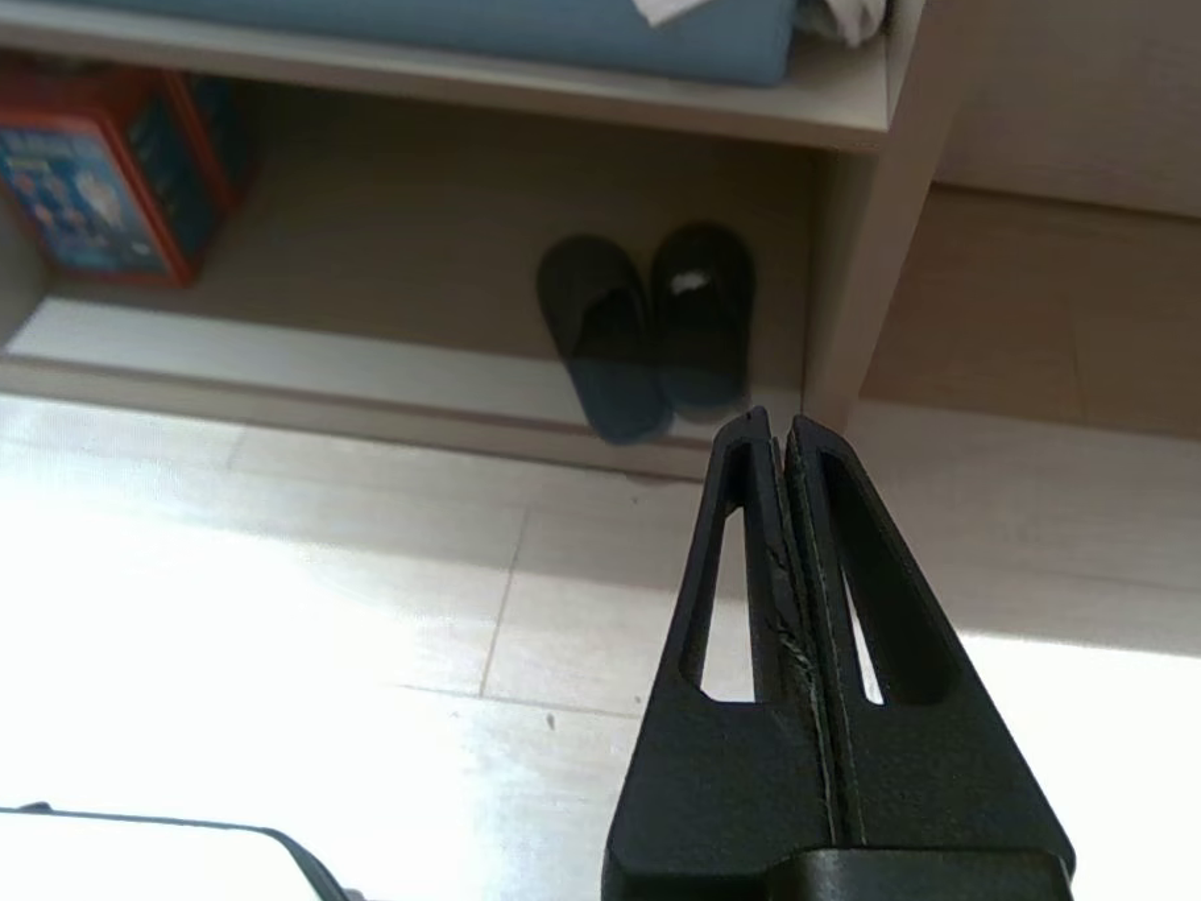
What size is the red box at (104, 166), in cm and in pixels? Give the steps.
True span ≈ 17.4 cm
Edges: (25, 220), (176, 118)
Span in the image = √((176 − 25)² + (220 − 118)²) = 182 px
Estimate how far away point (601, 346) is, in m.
0.847
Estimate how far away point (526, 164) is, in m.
1.012
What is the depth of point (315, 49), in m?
0.542
